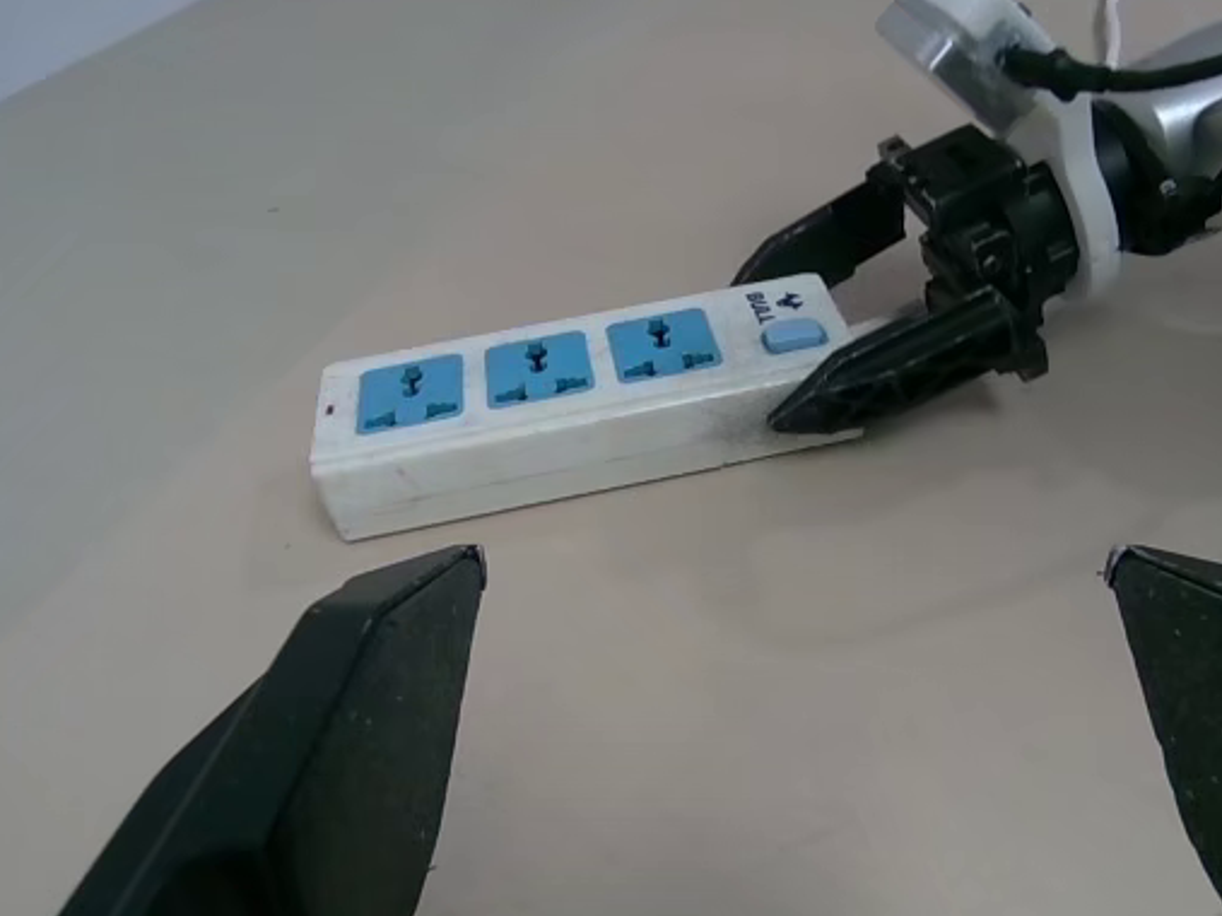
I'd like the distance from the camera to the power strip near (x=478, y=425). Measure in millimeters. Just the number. 291
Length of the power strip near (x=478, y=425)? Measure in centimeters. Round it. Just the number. 16
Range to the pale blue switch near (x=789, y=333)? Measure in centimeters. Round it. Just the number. 31
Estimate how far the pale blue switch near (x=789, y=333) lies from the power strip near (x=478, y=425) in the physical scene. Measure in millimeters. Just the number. 102
